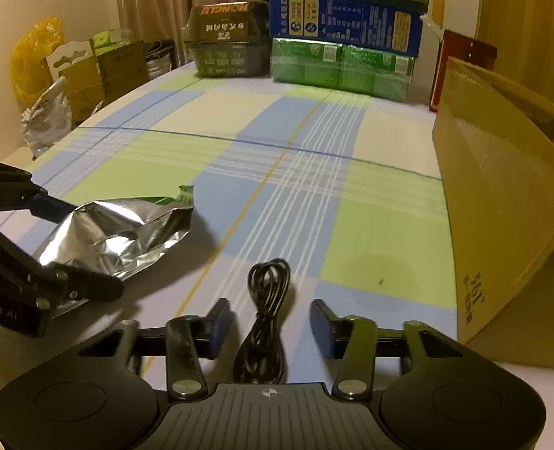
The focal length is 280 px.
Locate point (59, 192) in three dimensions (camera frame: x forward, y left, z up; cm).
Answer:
(26.9, 26.5, 4.3)

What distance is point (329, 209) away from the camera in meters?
0.24

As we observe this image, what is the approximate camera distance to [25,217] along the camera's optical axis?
0.24m

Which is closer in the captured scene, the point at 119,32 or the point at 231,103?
the point at 231,103

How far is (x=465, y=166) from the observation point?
205 mm

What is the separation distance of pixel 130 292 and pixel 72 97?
126.0 cm

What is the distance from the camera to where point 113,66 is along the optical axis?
0.94m

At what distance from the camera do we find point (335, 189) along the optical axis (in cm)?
26.3

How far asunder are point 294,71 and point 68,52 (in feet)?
4.42

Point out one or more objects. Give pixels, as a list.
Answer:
- coiled black cable (266, 317)

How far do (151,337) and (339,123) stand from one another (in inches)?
14.52

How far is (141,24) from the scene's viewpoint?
1361 mm

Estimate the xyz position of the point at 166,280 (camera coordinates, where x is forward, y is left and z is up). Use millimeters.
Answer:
(186, 78, -39)

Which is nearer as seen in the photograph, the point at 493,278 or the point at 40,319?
the point at 40,319

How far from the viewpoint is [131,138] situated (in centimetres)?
35.8

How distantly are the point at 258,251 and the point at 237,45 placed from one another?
47.3 cm

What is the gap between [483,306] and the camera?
0.13 m

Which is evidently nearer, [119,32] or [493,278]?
[493,278]
